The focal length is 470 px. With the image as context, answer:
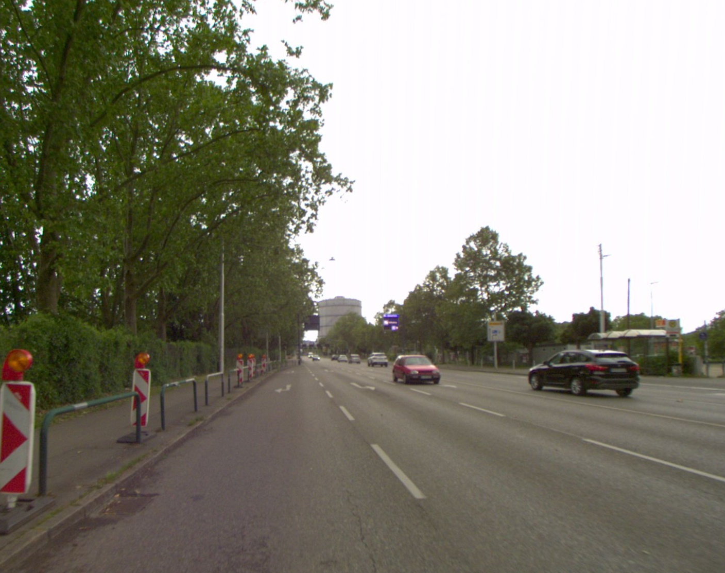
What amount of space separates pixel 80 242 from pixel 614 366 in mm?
15447

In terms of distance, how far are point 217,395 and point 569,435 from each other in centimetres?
1233

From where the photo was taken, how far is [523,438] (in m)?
8.68

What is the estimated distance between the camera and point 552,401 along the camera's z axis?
1489cm

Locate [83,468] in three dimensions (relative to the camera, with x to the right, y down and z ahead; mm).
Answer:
(-4052, 2601, 6005)

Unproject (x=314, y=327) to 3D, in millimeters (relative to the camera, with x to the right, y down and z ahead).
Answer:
(-7618, 6287, 71261)

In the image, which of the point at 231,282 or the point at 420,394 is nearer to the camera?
the point at 420,394

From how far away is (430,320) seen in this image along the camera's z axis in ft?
219

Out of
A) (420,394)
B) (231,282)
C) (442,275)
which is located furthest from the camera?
(442,275)

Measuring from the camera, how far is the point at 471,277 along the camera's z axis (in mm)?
51209

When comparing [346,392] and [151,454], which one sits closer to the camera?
[151,454]

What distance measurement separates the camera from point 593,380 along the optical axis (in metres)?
16.1

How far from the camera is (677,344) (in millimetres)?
34799

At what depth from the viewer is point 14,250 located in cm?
2621

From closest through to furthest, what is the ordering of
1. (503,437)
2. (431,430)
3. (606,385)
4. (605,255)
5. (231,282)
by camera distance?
(503,437) → (431,430) → (606,385) → (605,255) → (231,282)

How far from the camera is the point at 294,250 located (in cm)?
5487

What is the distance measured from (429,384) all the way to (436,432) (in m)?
13.2

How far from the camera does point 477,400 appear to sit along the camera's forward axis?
1498 centimetres

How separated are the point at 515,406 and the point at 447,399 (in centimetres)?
264

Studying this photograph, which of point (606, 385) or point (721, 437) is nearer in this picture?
point (721, 437)

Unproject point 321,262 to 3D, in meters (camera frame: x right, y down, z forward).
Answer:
(-5.39, -2.78, 58.12)

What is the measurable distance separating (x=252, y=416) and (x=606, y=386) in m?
10.9

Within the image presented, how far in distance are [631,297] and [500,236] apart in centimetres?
1872
